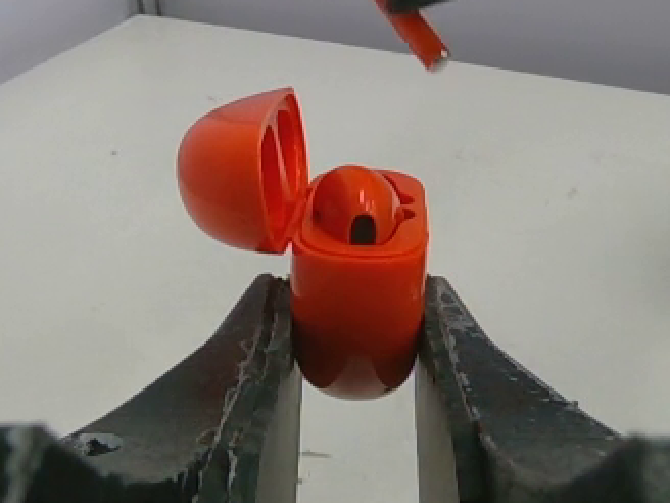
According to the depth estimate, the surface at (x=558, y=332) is 45.4 centimetres from the camera.
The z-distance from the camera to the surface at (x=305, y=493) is 37.1 centimetres.
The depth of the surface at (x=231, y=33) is 84.8 centimetres.
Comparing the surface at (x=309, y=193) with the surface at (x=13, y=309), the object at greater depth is the surface at (x=13, y=309).
